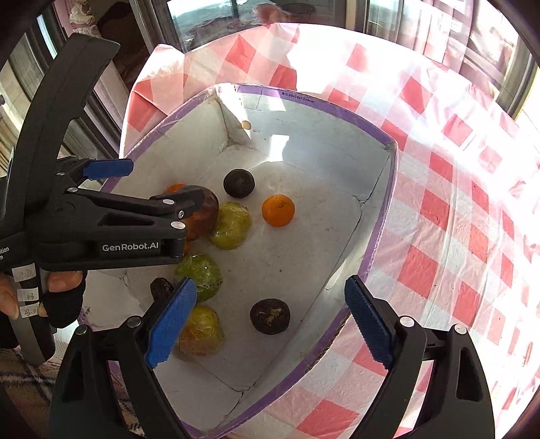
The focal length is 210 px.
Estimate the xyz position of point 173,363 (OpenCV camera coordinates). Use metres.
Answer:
(-0.122, 0.176, 0.199)

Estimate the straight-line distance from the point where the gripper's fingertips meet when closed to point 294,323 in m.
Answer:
0.114

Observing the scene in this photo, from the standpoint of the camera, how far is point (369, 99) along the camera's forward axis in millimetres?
309

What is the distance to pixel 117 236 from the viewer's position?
0.230 ft

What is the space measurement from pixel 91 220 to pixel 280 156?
0.270 meters

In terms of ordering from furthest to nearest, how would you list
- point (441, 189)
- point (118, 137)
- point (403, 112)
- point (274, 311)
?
point (118, 137), point (403, 112), point (441, 189), point (274, 311)

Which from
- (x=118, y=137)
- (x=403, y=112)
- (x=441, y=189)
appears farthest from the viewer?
(x=118, y=137)

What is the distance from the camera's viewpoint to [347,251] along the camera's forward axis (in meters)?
0.233

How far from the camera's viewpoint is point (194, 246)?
0.263m

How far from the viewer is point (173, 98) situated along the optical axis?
8.08 inches

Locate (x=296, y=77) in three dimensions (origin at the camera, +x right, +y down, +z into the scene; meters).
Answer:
(0.048, -0.277, 0.322)

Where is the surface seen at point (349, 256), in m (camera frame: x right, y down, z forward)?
(0.081, 0.033, 0.204)

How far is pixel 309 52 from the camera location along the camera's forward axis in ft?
0.944

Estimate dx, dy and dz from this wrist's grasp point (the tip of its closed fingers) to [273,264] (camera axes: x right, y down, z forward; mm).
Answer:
(2, 11, 115)

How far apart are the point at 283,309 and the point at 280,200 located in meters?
0.126

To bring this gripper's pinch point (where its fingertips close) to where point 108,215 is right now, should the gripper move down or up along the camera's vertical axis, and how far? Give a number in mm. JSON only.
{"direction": "up", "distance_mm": 40}

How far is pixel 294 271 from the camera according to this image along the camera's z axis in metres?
0.238

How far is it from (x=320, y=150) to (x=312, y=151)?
0.042 ft

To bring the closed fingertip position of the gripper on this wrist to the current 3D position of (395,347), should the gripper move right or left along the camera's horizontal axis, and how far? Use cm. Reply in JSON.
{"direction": "right", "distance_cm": 4.6}

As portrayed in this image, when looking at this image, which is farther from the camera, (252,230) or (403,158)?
(403,158)

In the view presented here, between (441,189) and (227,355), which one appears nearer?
(227,355)

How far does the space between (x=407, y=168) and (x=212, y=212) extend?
0.312m

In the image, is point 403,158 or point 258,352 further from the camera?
point 403,158

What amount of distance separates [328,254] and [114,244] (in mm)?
220

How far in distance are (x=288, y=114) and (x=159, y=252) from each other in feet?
0.716

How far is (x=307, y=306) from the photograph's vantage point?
21.9 cm

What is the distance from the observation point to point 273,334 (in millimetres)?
203
